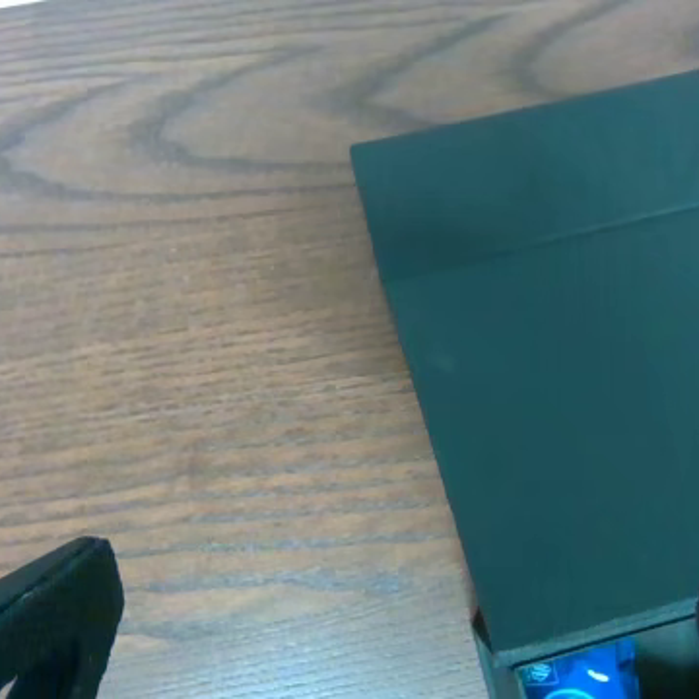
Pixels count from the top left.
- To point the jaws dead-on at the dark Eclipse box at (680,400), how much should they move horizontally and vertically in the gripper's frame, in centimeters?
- right 11.3 centimetres, down 5.8 centimetres
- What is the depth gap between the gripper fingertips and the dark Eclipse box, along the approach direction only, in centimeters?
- 14.9 centimetres
